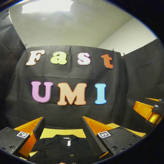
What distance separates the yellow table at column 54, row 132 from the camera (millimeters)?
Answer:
499 mm
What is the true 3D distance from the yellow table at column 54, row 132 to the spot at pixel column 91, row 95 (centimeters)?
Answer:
61.7 cm
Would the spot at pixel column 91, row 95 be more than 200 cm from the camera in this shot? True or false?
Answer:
false
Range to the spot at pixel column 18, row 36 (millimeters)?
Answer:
491 mm
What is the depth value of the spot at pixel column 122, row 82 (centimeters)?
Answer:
86.5 cm
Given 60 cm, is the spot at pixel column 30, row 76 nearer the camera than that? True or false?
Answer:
false
